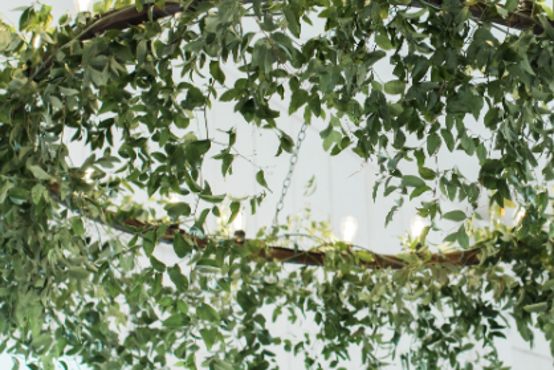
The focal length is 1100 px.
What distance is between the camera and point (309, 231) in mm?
2726

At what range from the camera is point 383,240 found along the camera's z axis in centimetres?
469

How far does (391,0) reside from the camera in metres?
1.63

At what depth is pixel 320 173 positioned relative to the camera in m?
4.64

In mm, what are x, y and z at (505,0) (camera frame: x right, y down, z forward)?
(358, -289, 1716)

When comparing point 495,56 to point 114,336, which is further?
point 114,336

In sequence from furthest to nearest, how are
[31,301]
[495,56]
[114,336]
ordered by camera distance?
1. [114,336]
2. [31,301]
3. [495,56]

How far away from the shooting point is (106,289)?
7.13 feet

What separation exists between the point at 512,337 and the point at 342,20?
330cm

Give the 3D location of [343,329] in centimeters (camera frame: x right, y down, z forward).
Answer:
(16, 34, 260)

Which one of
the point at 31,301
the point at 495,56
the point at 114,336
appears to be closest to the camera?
the point at 495,56

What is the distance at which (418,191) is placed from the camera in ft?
5.76

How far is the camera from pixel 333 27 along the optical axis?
5.42 ft

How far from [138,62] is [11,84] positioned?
0.21 meters

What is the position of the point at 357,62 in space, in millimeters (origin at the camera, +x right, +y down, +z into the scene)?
(120, -182, 1644)

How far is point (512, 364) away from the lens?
4523 mm

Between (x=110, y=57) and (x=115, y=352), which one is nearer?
(x=110, y=57)

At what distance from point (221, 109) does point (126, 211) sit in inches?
85.9

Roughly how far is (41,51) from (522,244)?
121 centimetres

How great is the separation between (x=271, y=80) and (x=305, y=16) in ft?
0.37

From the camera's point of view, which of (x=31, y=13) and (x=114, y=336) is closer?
(x=31, y=13)

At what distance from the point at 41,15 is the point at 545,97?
869 millimetres

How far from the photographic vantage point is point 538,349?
4769 millimetres
